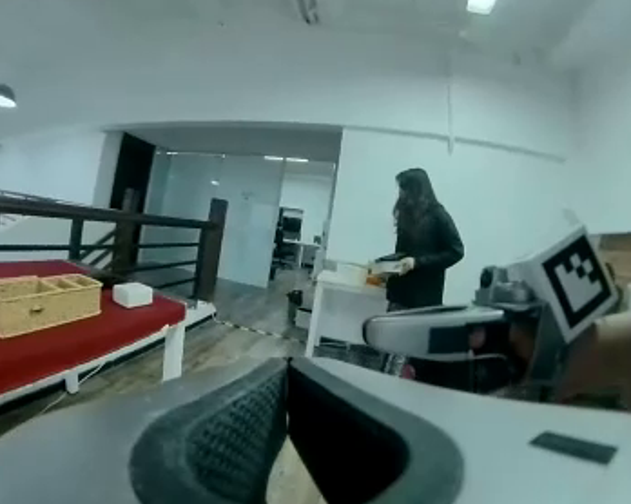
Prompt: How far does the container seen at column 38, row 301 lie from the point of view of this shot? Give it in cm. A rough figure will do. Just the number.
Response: 45

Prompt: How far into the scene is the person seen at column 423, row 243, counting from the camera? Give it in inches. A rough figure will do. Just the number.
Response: 71

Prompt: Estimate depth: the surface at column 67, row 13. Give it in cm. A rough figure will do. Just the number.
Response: 202

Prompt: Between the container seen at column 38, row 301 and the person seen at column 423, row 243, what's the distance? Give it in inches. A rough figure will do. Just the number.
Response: 76

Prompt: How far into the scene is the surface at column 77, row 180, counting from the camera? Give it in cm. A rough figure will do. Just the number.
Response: 346

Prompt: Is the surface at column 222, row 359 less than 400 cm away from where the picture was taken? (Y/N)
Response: Y

